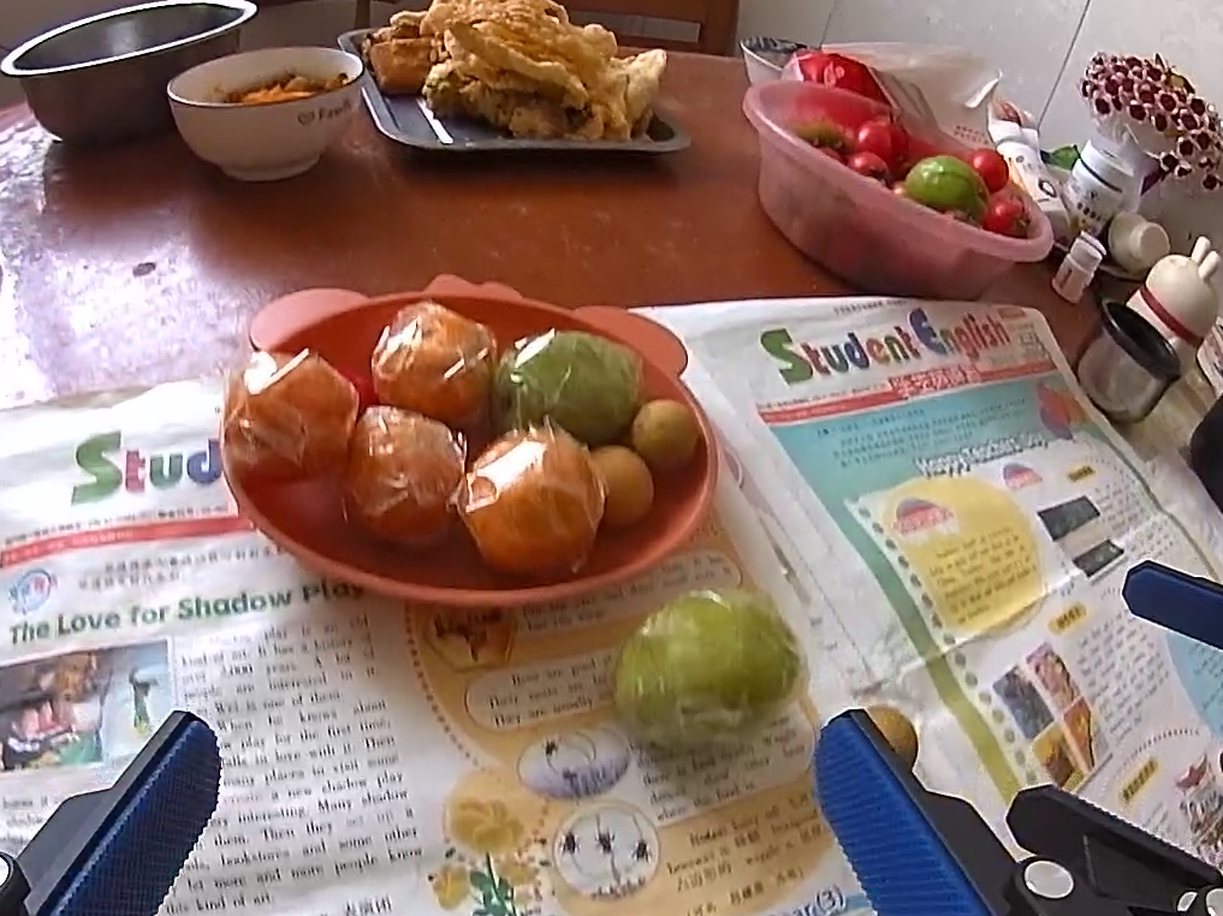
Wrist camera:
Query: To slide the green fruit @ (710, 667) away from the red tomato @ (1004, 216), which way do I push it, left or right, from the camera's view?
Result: left
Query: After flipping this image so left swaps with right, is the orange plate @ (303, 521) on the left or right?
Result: right
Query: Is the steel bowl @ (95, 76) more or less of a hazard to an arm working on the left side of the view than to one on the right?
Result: more
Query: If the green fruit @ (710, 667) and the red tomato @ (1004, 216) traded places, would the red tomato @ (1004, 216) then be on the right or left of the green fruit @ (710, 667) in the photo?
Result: left
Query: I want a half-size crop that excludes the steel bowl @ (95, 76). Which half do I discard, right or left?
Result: left
